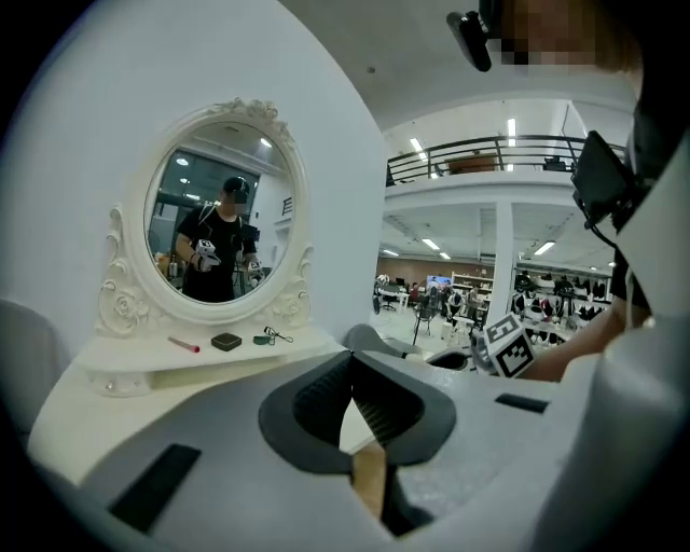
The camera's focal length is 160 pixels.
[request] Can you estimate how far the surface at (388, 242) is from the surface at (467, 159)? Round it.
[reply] 312 centimetres
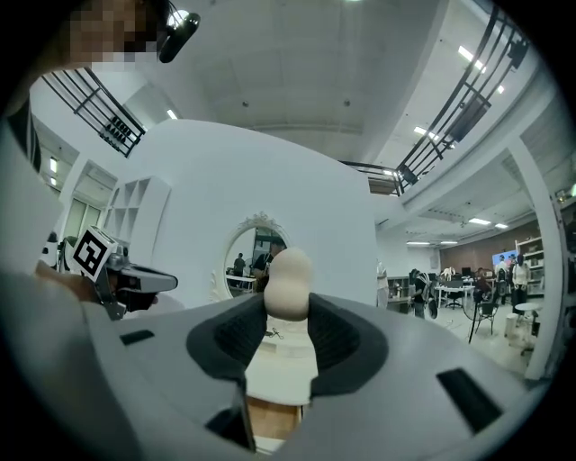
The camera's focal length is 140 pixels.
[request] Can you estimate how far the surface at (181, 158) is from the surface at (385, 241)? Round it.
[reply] 501 centimetres
